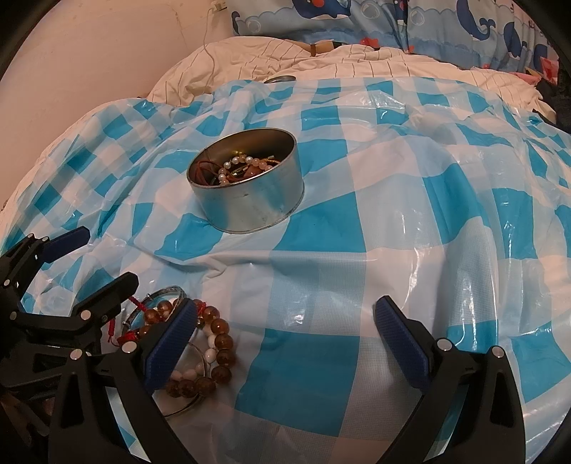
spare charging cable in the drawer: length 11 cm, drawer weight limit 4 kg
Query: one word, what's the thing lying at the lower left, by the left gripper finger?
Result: beads
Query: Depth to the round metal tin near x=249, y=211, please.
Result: About 6.4 inches from the camera.
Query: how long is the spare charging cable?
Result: The spare charging cable is 11 cm long.
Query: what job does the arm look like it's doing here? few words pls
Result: handling beaded jewelry
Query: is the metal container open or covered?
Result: open, no lid
